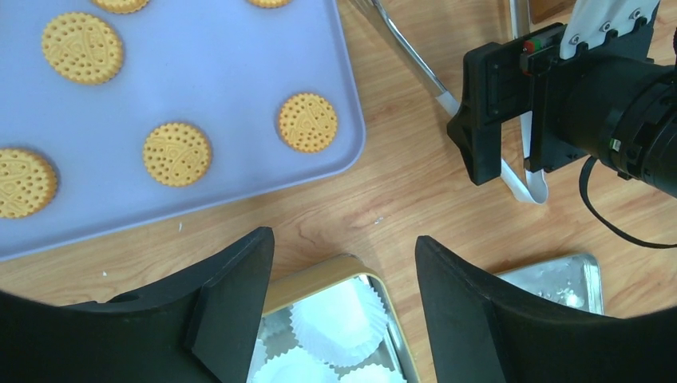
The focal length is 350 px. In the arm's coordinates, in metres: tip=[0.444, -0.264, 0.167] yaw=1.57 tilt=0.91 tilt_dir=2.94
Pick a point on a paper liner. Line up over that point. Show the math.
Paper liner: pixel (339, 319)
Where the gripper would land: (302, 217)
Offset right in the picture ≈ 0.031 m
Offset up in the picture ≈ -0.085 m
Picture right, in the arm's axes = (cos(yaw), sin(yaw)) = (cos(1.57), sin(1.57)) = (0.001, 1.000)
Picture up, in the arm's axes = (-sin(yaw), cos(yaw)) = (-1.000, 0.001)
Move = offset right × picture right + offset up × picture up = 0.031 × (0.001, 1.000) + (-0.085) × (-1.000, 0.001) = (0.085, 0.031) m
Target = tip + move = (0.444, -0.264) + (0.085, 0.031) = (0.529, -0.233) m
Distance to move = √(0.085² + 0.031²) = 0.090 m
Lined up before moving (within 0.02 m)? 0.090 ≥ 0.02, so no
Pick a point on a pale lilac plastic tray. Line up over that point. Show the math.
Pale lilac plastic tray: pixel (224, 56)
Where the gripper would land: (302, 217)
Offset right in the picture ≈ -0.065 m
Offset up in the picture ≈ 0.127 m
Picture right, in the arm's axes = (cos(yaw), sin(yaw)) = (cos(1.57), sin(1.57)) = (0.001, 1.000)
Picture up, in the arm's axes = (-sin(yaw), cos(yaw)) = (-1.000, 0.001)
Move = offset right × picture right + offset up × picture up = -0.065 × (0.001, 1.000) + 0.127 × (-1.000, 0.001) = (-0.127, -0.065) m
Target = tip + move = (0.444, -0.264) + (-0.127, -0.065) = (0.317, -0.329) m
Distance to move = √((-0.127)² + (-0.065)²) = 0.143 m
Lined up before moving (within 0.02 m)? 0.143 ≥ 0.02, so no
